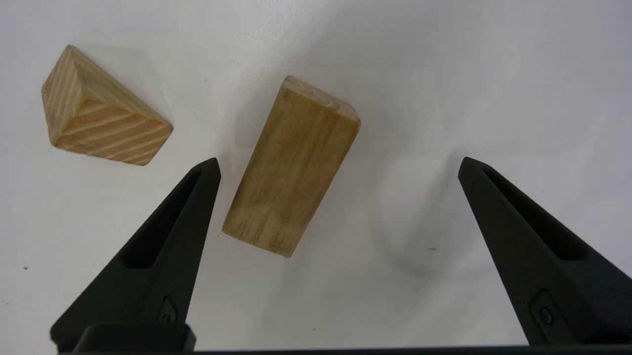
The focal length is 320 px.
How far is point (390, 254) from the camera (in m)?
0.162
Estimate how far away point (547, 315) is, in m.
0.077
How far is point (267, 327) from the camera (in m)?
0.182
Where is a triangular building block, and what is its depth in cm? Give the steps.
Pixel: (98, 118)
Edges: (69, 151), (122, 86)
Apparent size = sqrt((122 - 69)**2 + (151 - 86)**2) = 84 px
Actual size ~ 3.1 cm
Distance = focal length * actual size / apparent size = 320 * 3.1 / 84 = 11.8 cm
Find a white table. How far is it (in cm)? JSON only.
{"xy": [494, 74], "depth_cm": 12.6}
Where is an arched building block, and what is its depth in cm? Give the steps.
Pixel: (291, 168)
Edges: (253, 152), (329, 185)
Apparent size = sqrt((329 - 253)**2 + (185 - 152)**2) = 83 px
Actual size ~ 2.8 cm
Distance = focal length * actual size / apparent size = 320 * 2.8 / 83 = 10.8 cm
